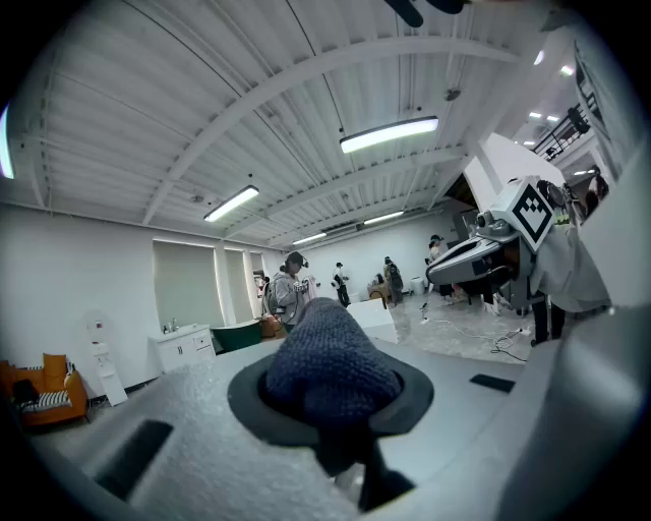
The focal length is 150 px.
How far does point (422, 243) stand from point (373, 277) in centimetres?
194.8

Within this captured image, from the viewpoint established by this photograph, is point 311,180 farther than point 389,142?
Yes

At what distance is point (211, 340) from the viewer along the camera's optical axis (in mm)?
2234

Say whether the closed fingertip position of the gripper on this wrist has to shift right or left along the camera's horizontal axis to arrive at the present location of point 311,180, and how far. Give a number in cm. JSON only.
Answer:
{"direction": "left", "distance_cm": 22.2}

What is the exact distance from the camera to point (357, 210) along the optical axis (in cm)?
402.8

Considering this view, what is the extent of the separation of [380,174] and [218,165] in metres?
2.431

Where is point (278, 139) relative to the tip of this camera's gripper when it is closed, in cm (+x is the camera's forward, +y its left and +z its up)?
(137.3, 54.4, 144.7)

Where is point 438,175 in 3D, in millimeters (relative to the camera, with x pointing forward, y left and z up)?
(2891, -2725, 2004)

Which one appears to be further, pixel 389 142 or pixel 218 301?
pixel 218 301

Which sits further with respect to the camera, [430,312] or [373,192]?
[373,192]

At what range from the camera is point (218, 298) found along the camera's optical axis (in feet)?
10.373

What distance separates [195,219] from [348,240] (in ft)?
13.796

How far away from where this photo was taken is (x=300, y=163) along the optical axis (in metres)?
1.967

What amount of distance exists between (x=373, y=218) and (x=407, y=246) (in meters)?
1.512

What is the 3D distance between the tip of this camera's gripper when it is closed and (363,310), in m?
2.432

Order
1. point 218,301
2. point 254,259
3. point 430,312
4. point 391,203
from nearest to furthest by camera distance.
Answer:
point 430,312, point 218,301, point 391,203, point 254,259

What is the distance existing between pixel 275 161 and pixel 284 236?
2.944 m

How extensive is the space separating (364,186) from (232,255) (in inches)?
147.41

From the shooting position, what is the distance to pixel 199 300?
8.828 ft

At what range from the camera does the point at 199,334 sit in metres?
2.071

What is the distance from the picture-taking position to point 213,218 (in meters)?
2.151

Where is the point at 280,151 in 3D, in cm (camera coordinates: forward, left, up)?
(165.6, 55.3, 136.3)

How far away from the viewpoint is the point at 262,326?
3.500 m

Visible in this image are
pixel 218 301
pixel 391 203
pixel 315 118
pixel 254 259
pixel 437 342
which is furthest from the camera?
pixel 254 259

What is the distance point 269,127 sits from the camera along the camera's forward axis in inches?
50.73

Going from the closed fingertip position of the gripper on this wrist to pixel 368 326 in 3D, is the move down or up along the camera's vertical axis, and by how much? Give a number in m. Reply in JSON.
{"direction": "down", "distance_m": 0.713}

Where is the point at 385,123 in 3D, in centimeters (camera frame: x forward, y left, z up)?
(145.8, -74.9, 168.3)
